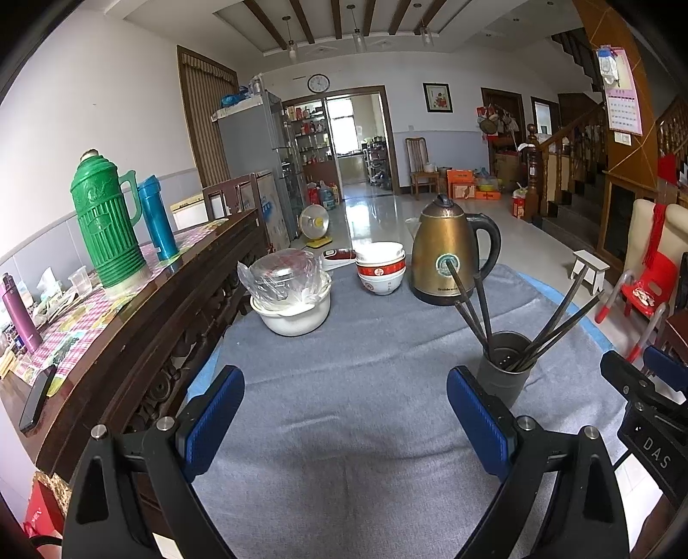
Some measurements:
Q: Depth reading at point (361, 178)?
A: ~4.69 meters
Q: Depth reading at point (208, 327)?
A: ~0.58 meters
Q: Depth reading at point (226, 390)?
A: ~0.09 meters
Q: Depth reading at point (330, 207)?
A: ~4.14 meters
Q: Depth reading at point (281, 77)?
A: ~3.28 meters
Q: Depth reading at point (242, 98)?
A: ~2.20 meters
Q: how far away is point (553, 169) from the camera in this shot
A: ~2.09 meters
